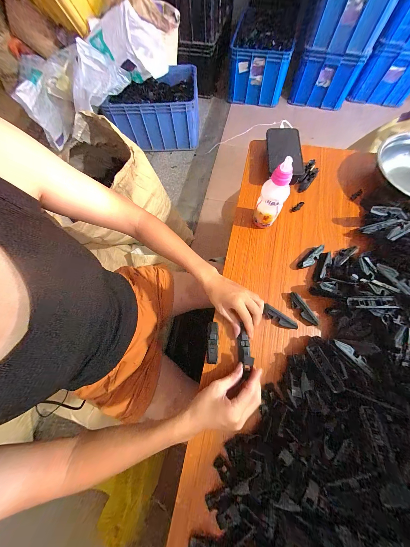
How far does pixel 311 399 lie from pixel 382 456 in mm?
89

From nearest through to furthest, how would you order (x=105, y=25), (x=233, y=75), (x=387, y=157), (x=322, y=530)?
(x=322, y=530), (x=387, y=157), (x=105, y=25), (x=233, y=75)

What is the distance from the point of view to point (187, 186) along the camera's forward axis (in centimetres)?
140.3

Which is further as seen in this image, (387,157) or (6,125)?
(387,157)

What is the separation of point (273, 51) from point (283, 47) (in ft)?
0.316

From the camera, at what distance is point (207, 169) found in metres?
1.486

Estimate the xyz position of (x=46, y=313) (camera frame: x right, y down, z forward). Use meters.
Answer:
(-0.344, 0.088, 0.411)

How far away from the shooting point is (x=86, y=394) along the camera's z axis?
465 millimetres

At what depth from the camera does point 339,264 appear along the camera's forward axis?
0.391 metres

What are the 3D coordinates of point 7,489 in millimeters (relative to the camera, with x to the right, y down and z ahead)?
(-220, 240, 210)

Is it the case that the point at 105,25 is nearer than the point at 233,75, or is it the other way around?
the point at 105,25

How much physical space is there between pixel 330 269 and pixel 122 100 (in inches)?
68.01

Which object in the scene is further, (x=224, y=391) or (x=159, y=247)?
(x=159, y=247)

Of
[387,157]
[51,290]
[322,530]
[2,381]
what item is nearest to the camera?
[322,530]

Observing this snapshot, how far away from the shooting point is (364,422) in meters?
0.266

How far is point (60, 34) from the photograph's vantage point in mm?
1452

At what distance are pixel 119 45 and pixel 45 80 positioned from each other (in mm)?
679

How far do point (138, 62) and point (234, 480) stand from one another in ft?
5.562

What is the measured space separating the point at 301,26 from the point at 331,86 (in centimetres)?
47.2

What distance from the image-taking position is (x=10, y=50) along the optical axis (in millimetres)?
1555

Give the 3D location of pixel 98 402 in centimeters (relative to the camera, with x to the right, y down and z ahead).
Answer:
(-28.2, 34.1, 50.0)

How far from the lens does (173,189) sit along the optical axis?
1.360 meters

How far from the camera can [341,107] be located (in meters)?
1.642
